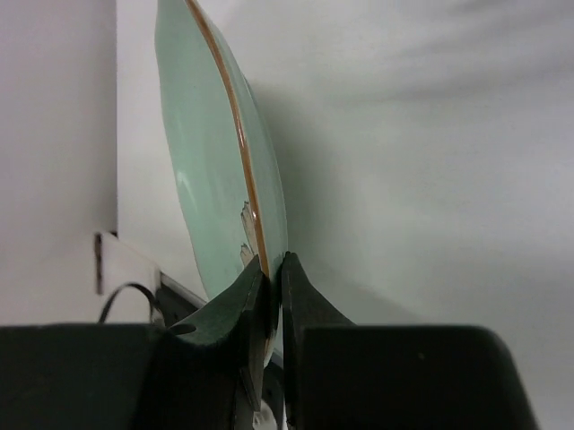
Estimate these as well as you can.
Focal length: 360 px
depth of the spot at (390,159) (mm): 170
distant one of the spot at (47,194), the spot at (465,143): spot at (47,194)
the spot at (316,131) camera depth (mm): 203
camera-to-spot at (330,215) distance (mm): 199
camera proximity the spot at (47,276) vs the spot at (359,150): spot at (359,150)
